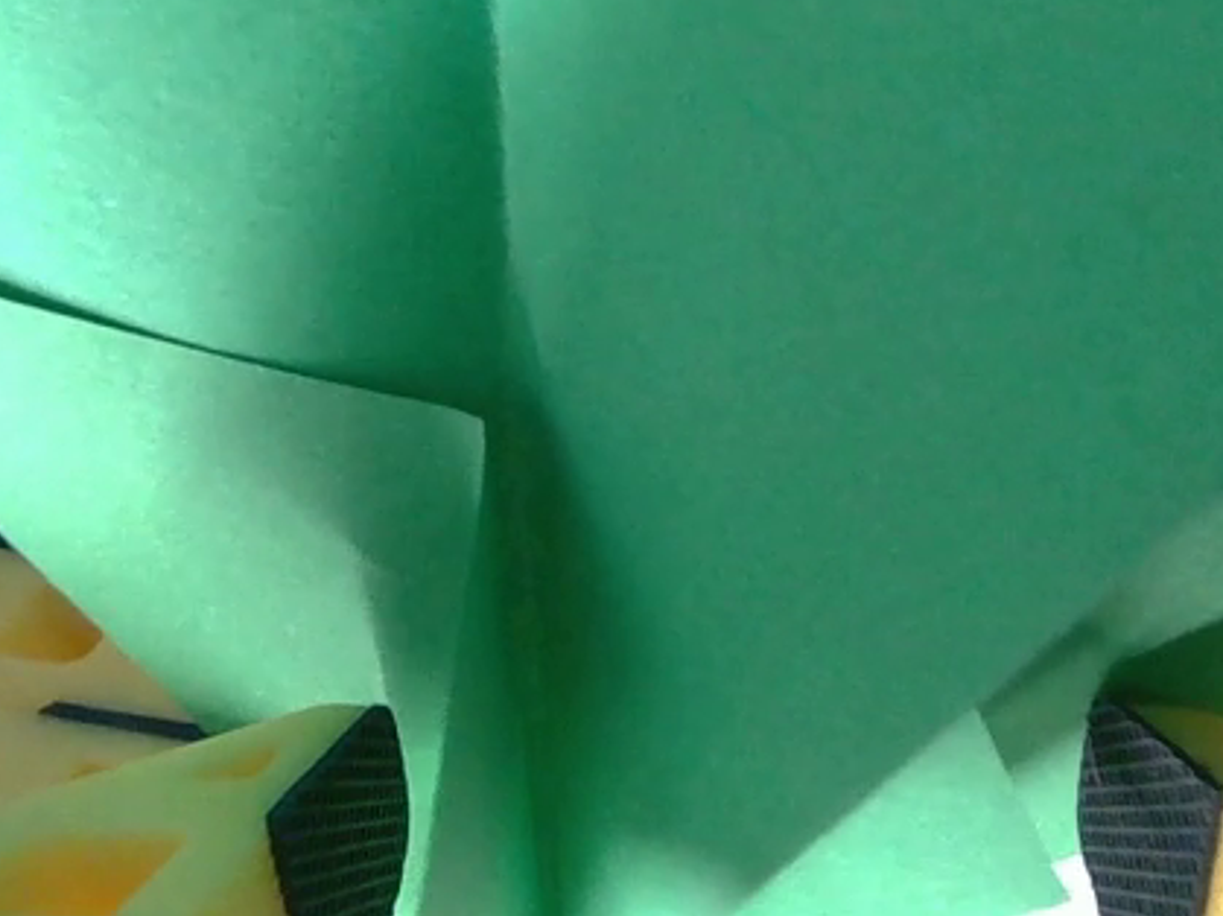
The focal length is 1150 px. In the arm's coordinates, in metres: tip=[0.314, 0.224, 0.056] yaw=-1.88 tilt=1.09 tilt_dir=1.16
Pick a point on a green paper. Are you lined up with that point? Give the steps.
Green paper: pixel (935, 859)
Where the gripper would land, going straight down: (745, 762)
Error right in the image: about 0.007 m
Error up in the image: about -0.011 m
Image right, in the arm's axes = (cos(yaw), sin(yaw)) = (cos(-1.88), sin(-1.88)) = (-0.304, -0.953)
Image up, in the arm's axes = (-sin(yaw), cos(yaw)) = (0.953, -0.304)
Move = error right * image right + error up * image up = 0.007 * (-0.304, -0.953) + (-0.011) * (0.953, -0.304) = (-0.013, -0.003) m
Target = tip + move = (0.314, 0.224) + (-0.013, -0.003) = (0.301, 0.221) m
Distance to move = sqrt((-0.013)^2 + (-0.003)^2) = 0.013 m
Lined up (within 0.02 m)? 0.013 < 0.02, so yes
